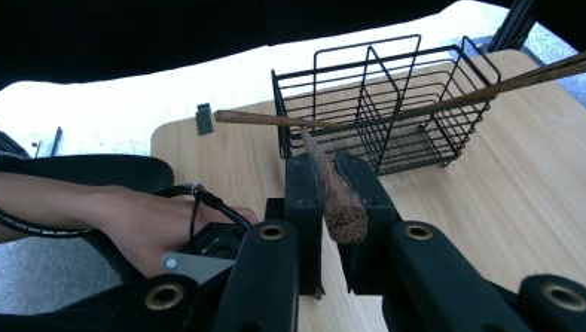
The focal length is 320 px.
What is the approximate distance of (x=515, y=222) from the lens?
356 millimetres

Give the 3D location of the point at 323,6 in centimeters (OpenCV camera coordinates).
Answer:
(11.5, -59.6, 119.7)

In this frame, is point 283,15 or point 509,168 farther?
point 283,15

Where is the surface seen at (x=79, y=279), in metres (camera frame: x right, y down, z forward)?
(-0.670, 0.355, 1.018)

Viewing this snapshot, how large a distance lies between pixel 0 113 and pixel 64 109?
28.8cm

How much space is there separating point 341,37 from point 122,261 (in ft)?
4.25

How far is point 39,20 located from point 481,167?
4.183ft

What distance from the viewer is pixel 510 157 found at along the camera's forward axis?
406 mm

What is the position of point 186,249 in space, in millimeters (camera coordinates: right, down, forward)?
(-81, 64, 249)

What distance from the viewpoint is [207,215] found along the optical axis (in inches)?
11.24

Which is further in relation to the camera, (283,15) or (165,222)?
(283,15)

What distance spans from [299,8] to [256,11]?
0.16 m

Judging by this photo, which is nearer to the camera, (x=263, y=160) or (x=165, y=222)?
(x=165, y=222)

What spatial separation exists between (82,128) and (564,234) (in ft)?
5.17

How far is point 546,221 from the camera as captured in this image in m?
0.36

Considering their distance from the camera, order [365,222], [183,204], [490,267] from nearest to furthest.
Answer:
[365,222], [183,204], [490,267]

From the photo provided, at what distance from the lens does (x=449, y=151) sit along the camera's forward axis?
0.40 m

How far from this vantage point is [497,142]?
41.9cm

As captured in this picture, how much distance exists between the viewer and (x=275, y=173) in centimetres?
41.2

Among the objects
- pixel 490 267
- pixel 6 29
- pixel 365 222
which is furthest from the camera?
pixel 6 29

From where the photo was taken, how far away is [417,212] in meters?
0.37

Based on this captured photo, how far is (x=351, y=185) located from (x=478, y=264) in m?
0.32

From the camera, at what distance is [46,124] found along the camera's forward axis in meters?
1.39
